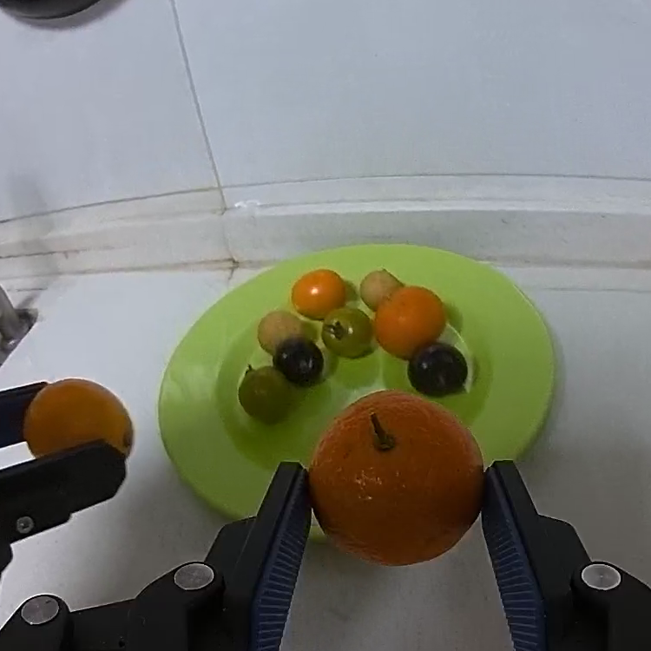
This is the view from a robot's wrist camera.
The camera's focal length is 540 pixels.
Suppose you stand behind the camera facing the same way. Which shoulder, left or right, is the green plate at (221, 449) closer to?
left

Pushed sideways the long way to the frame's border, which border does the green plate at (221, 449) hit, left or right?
right

